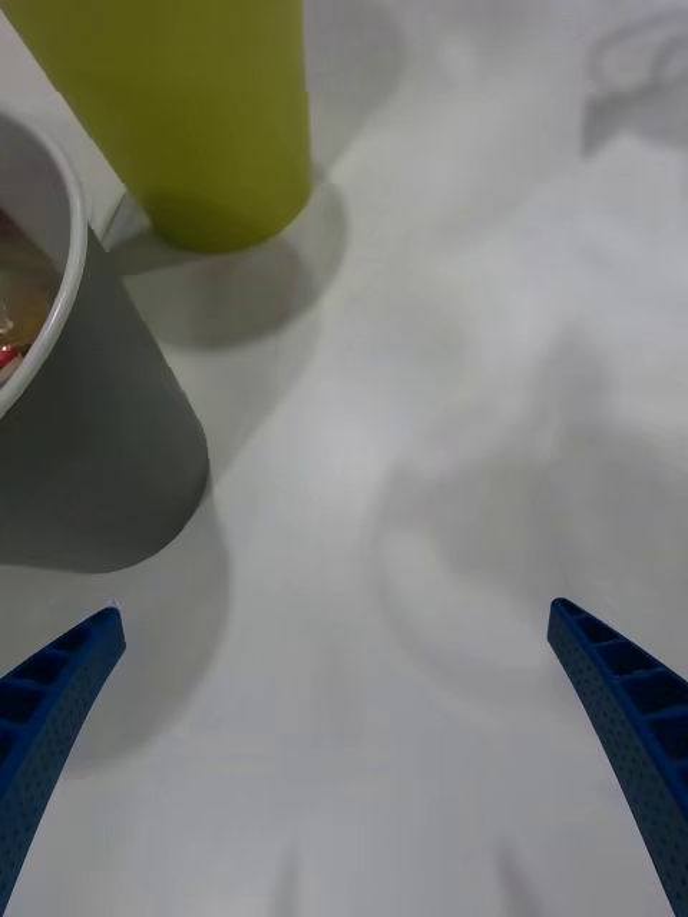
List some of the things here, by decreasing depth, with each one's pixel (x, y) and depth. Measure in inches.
yellow-green cup: [199, 108]; 13.9 in
gray cup: [103, 454]; 10.7 in

